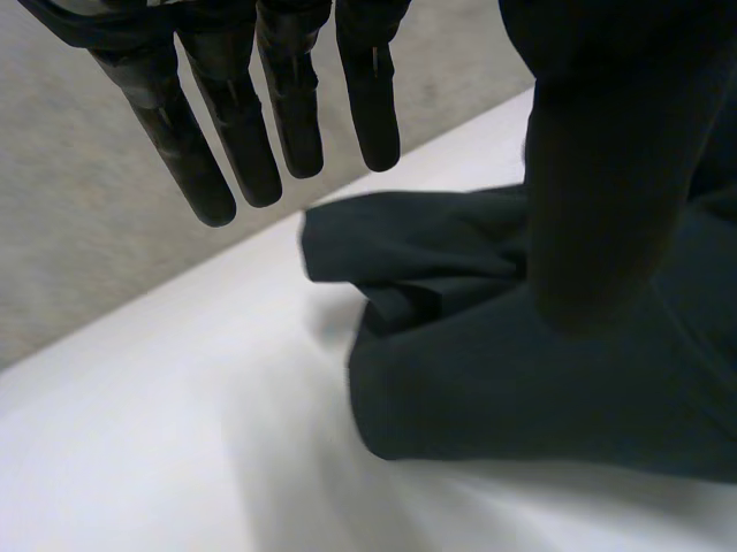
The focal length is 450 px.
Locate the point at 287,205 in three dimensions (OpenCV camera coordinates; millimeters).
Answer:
(-125, -113, 685)

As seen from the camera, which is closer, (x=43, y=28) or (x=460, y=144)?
(x=43, y=28)

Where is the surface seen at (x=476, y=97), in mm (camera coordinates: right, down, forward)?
(183, -315, 775)

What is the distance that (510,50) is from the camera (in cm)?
77.9

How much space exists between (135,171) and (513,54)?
2.107ft

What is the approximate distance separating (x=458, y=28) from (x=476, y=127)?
16.1 cm

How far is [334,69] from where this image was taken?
657 millimetres

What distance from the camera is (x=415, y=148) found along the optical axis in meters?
0.75

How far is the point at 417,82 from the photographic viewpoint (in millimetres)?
720

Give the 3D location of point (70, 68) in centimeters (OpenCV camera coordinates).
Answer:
(-35.0, -24.8, 52.4)

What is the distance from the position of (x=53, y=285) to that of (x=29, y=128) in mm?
194

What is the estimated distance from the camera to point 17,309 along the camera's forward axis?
0.57m

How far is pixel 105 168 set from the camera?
567 millimetres

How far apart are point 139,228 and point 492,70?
619 millimetres

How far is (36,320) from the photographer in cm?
58.2

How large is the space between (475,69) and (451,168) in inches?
10.23

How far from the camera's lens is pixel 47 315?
0.59 metres

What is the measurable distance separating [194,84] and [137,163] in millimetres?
126

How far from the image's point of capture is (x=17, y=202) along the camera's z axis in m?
0.54

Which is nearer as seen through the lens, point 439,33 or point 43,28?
point 43,28
